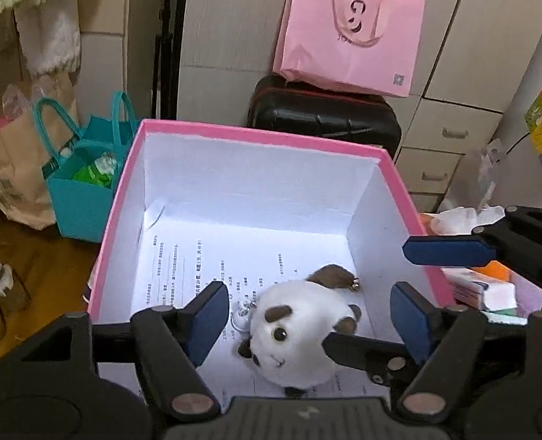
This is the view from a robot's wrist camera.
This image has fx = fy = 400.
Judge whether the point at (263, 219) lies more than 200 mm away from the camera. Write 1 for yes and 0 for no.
1

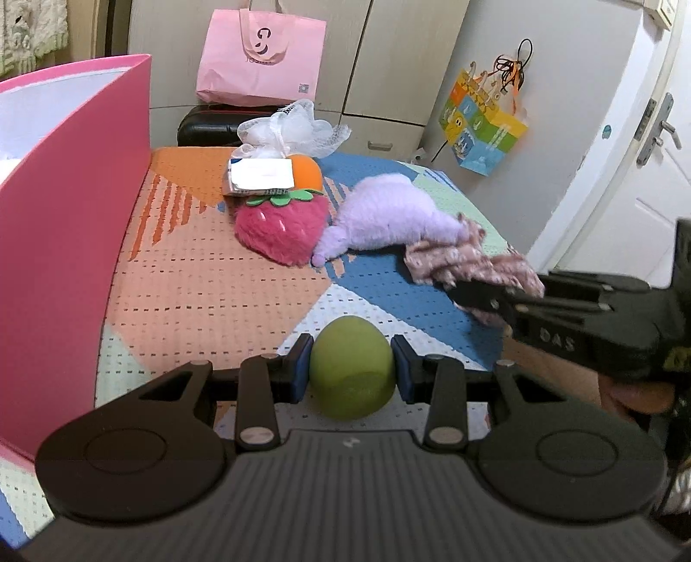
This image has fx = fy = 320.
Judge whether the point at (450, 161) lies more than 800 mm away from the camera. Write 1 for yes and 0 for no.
1

